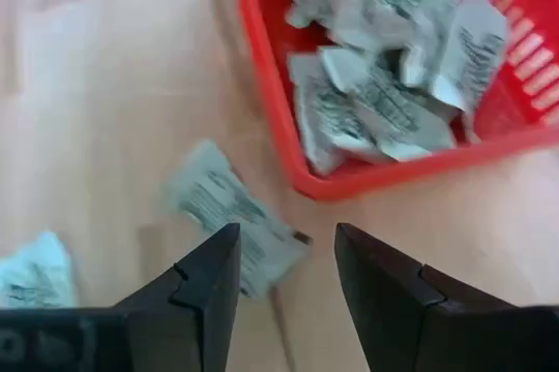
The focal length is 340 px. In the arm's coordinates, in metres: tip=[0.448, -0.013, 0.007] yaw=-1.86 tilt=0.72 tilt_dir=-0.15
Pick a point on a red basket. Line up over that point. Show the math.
Red basket: at (515, 94)
Where the gripper would land: (296, 245)
Error right in the picture ≈ 0.087 m
Error up in the picture ≈ 0.058 m
Picture right, in the arm's axes = (cos(yaw), sin(yaw)) = (cos(-1.86), sin(-1.86)) = (-0.285, -0.958)
Picture up, in the arm's axes = (-sin(yaw), cos(yaw)) = (0.958, -0.285)
Move = error right × picture right + error up × picture up = 0.087 × (-0.285, -0.958) + 0.058 × (0.958, -0.285) = (0.031, -0.100) m
Goal = tip + move = (0.448, -0.013) + (0.031, -0.100) = (0.479, -0.113) m
Distance to move = √(0.031² + (-0.100)²) = 0.105 m
Already lined up (within 0.02 m)? 0.105 ≥ 0.02, so no
